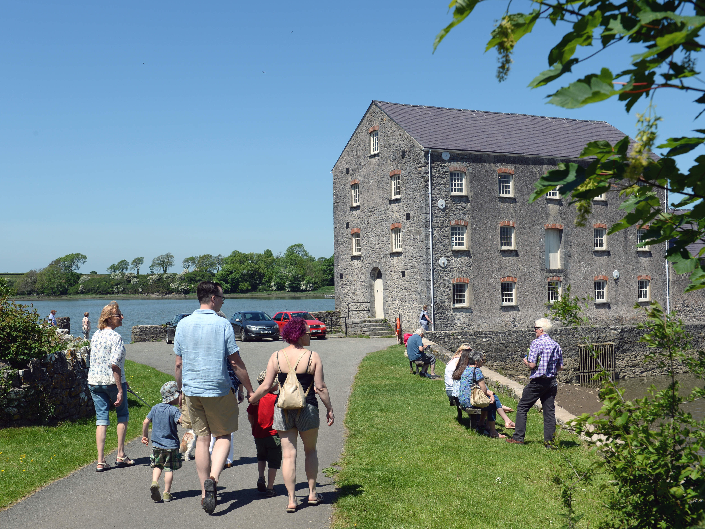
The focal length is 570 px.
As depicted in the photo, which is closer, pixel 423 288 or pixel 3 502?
pixel 3 502

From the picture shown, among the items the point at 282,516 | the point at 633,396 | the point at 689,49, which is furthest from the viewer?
the point at 633,396

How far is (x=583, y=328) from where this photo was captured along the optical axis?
88.7 feet

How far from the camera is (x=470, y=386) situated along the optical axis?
9721mm

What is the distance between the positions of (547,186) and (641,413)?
2.06 meters

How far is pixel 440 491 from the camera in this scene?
256 inches

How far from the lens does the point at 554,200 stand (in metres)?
32.1

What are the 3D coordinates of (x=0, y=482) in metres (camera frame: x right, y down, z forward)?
(-4.18, 2.59, 6.69)

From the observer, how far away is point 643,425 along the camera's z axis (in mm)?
3533

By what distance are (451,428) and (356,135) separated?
26.6m

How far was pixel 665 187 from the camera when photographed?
248 centimetres

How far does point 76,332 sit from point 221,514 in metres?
46.8

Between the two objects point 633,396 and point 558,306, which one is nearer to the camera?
point 558,306

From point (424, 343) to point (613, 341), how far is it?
511 inches

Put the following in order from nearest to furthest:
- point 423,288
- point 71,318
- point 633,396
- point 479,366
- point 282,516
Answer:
point 282,516
point 479,366
point 633,396
point 423,288
point 71,318

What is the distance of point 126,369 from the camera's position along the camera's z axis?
17285 millimetres

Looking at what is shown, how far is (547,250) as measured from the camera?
32049 millimetres

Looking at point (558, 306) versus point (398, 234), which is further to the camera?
point (398, 234)

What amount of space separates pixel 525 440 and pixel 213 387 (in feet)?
19.5

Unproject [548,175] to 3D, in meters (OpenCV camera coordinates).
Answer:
(0.78, -0.35, 2.25)

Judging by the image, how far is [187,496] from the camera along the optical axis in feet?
20.8

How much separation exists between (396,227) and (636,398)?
91.3 ft

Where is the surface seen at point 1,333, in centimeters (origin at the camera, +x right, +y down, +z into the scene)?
(-599, 118, 961)
